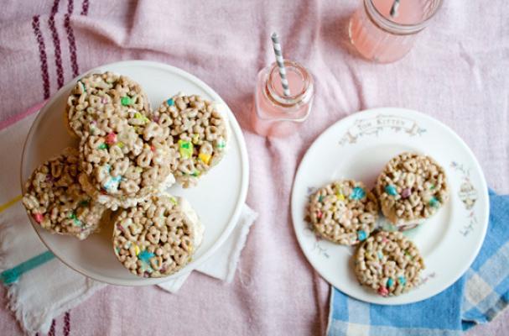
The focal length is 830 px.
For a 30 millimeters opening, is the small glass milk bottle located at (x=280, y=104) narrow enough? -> No
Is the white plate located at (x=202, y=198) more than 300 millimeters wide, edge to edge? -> No
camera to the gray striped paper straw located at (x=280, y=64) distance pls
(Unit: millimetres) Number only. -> 893
